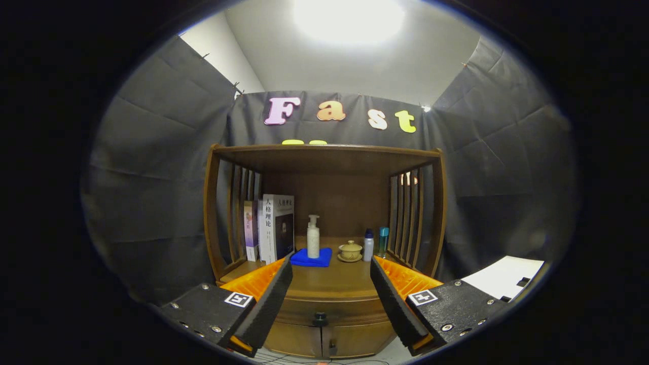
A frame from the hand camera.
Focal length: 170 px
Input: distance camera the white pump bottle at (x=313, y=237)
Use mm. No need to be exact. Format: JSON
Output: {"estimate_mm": 537}
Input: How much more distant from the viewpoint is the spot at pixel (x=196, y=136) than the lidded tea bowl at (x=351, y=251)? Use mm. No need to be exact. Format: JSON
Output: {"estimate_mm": 235}
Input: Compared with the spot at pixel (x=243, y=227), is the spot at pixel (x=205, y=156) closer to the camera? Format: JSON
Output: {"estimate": false}
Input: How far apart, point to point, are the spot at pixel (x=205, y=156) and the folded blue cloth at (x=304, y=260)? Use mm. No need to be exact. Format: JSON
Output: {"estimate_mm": 932}
